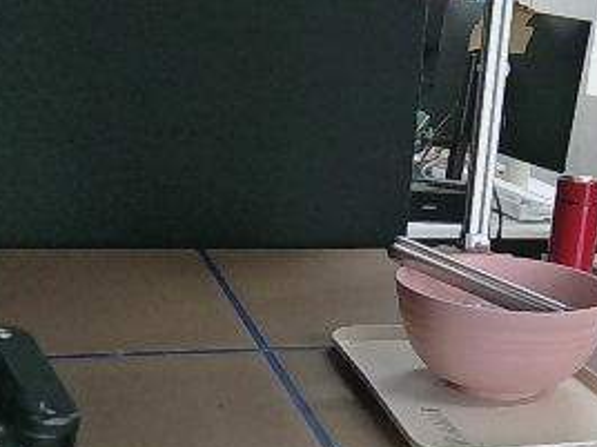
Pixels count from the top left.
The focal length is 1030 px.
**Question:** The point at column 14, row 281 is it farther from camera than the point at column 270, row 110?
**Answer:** no

